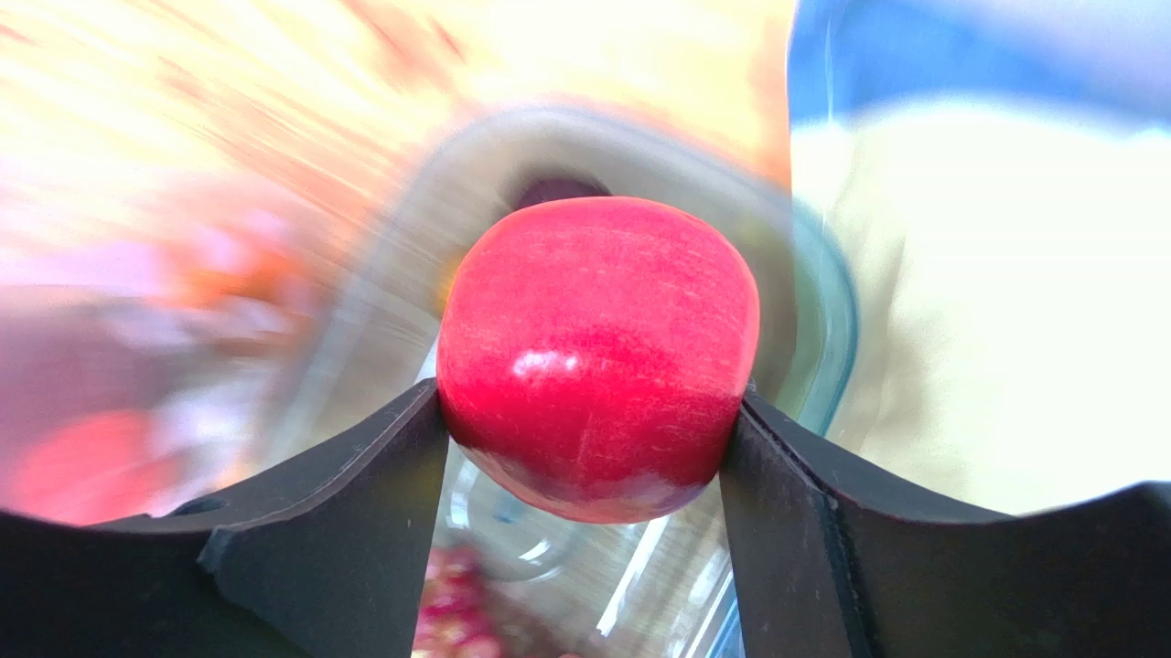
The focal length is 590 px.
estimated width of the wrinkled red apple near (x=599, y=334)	6.4 centimeters
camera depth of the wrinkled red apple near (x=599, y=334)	11.1 centimeters
